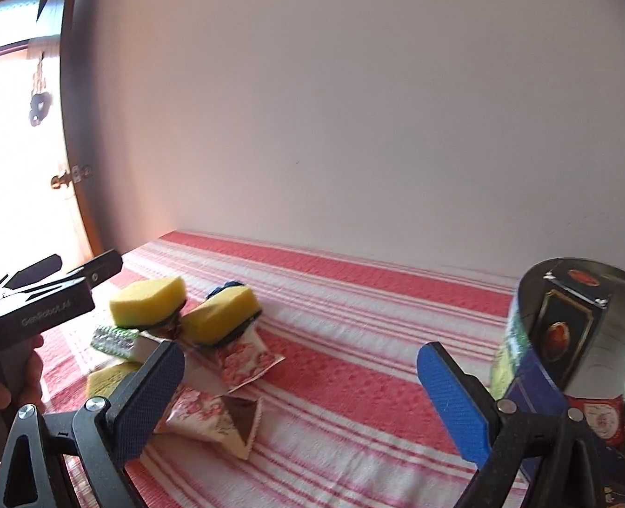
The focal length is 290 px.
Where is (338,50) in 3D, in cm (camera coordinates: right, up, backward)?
(3.7, 26.7, -30.9)

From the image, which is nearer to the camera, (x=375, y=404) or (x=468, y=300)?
(x=375, y=404)

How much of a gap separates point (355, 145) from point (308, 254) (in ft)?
0.588

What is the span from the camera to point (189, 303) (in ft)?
1.107

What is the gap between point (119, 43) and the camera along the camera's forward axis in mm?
498

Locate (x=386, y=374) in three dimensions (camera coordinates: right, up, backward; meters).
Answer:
(0.061, -0.098, -0.215)

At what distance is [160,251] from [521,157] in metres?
0.616

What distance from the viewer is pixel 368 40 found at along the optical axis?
28.5cm

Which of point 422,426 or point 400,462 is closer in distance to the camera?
point 400,462

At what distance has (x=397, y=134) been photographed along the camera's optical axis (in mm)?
327

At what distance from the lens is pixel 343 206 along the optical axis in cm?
41.0

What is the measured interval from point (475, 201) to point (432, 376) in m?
0.289

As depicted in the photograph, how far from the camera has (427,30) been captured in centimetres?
24.4

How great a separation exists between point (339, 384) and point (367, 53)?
0.369 metres

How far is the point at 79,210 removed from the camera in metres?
0.698

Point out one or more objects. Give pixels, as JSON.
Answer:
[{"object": "tin", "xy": [585, 369]}]

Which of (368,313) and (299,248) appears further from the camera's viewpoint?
(299,248)

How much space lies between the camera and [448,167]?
1.021 ft
